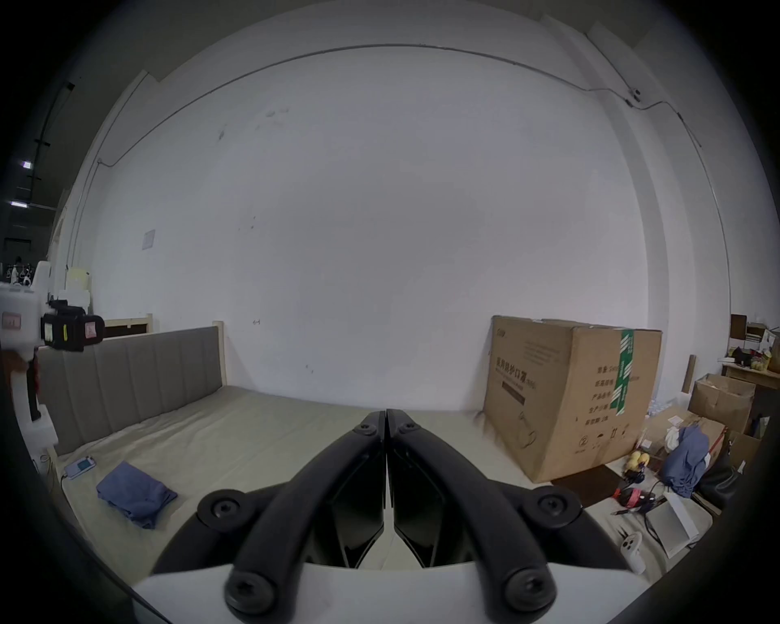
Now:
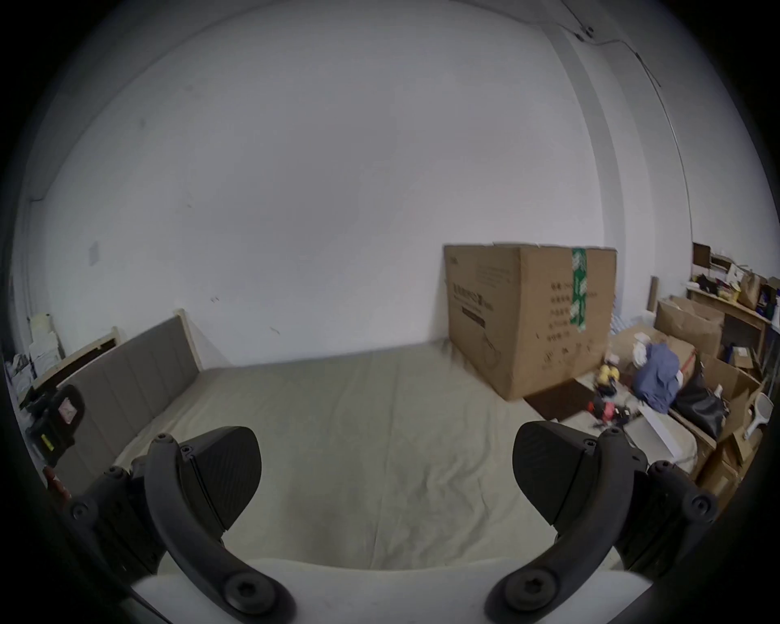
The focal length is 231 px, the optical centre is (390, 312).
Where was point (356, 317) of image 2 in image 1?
[393, 373]
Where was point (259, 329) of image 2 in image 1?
[294, 363]
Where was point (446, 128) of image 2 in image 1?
[507, 197]
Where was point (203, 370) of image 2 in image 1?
[227, 385]
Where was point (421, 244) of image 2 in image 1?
[470, 311]
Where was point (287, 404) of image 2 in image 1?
[305, 443]
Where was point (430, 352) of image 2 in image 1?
[462, 422]
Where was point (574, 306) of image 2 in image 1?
[616, 390]
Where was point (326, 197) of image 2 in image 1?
[386, 249]
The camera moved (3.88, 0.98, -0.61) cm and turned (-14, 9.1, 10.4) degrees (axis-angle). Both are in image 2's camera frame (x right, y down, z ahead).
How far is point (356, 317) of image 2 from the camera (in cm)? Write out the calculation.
In image 1: (393, 373)
Lens distortion: small
Without the rotation = (393, 373) rotated by (14, -9.1, -10.4) degrees = (362, 317)
Disparity in x = 362 − 356 = 6 px, too small to triangulate
Depth ≈ 116.4 cm
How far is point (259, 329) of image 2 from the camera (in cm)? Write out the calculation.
In image 1: (294, 363)
Lens distortion: too large to triangulate
Depth ≈ 110.9 cm
